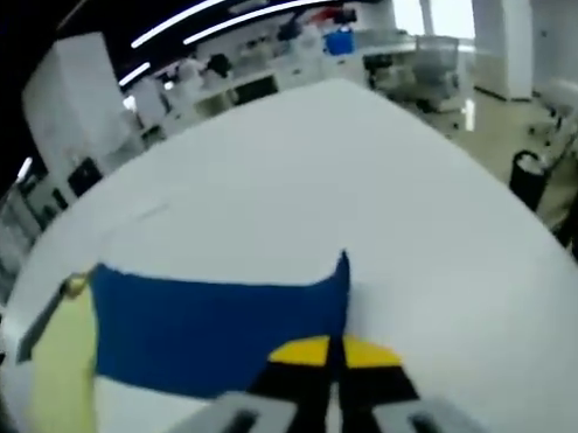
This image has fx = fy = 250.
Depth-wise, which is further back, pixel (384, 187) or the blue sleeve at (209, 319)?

pixel (384, 187)

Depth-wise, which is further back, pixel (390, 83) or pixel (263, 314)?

pixel (390, 83)

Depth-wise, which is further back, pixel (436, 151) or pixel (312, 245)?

pixel (436, 151)

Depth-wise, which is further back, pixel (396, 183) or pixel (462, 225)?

pixel (396, 183)

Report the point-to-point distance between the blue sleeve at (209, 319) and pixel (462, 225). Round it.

9 inches

